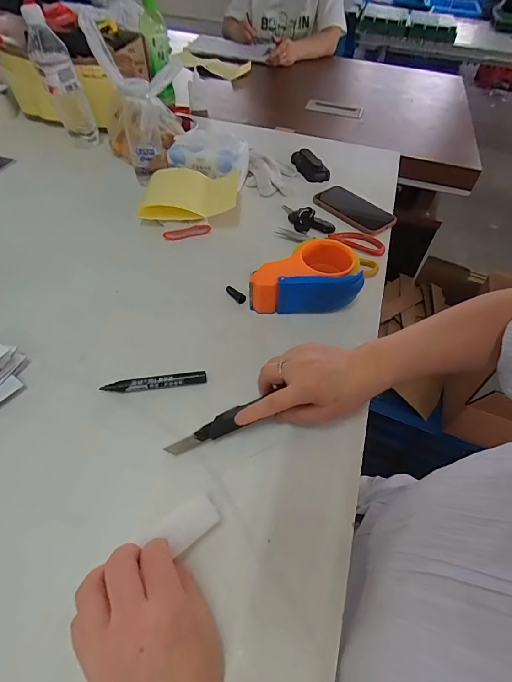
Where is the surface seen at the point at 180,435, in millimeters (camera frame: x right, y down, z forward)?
(-85, 108, 413)

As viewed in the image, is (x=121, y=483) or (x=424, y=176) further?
(x=424, y=176)

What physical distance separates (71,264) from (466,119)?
3.415ft

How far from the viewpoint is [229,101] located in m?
1.052

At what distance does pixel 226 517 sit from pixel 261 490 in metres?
0.042

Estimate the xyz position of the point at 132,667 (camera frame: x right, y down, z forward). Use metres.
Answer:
(-0.075, 0.200, 0.221)

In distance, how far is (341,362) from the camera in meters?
0.374

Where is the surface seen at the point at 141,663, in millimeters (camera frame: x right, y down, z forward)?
(-70, 198, 221)

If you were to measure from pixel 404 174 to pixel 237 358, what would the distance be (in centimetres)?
73.8

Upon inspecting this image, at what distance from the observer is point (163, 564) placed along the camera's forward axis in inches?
10.19

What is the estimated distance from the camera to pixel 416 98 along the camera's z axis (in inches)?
43.24

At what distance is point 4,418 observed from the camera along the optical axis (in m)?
0.403

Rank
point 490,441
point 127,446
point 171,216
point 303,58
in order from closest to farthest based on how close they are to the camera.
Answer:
point 127,446 → point 171,216 → point 490,441 → point 303,58

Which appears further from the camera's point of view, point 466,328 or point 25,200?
point 25,200

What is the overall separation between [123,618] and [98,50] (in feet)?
2.630

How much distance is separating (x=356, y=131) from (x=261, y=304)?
75.7 cm

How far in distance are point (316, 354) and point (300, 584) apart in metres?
0.212

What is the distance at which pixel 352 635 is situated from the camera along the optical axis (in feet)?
0.924

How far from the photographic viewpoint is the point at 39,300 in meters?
0.642

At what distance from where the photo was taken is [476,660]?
7.36 inches

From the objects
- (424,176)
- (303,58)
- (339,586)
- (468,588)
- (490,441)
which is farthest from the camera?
(303,58)

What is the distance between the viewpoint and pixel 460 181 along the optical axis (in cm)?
87.4
